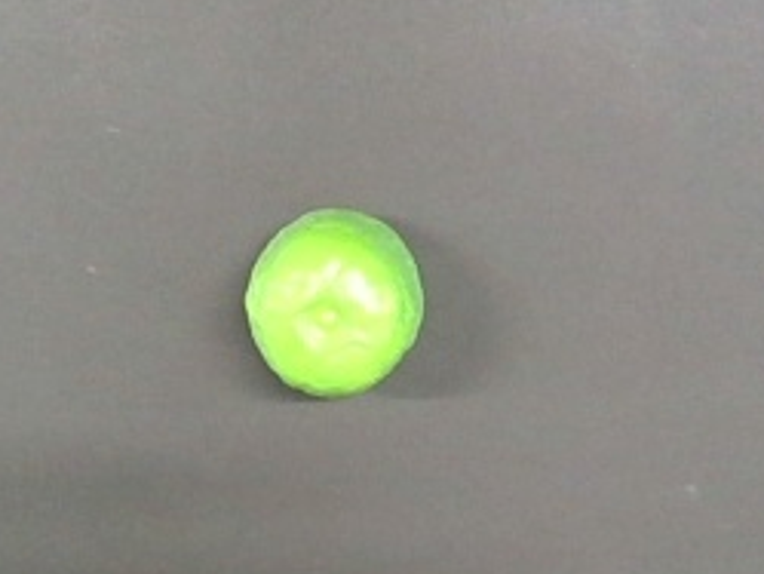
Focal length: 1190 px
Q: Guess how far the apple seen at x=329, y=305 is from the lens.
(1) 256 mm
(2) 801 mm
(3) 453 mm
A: (3)
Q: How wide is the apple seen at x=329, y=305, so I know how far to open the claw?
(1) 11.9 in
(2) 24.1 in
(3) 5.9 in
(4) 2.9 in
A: (4)
